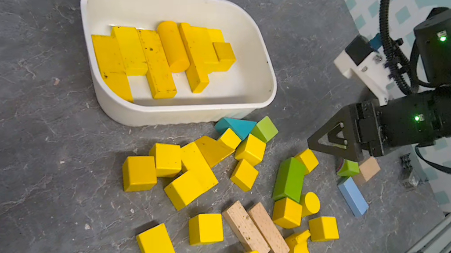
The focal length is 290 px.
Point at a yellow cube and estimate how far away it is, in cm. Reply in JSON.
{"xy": [204, 225], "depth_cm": 33.3}
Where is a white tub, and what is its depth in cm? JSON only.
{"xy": [120, 1], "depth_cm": 35.8}
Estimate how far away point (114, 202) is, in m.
0.319
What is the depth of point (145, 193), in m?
0.340
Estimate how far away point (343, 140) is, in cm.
38.8
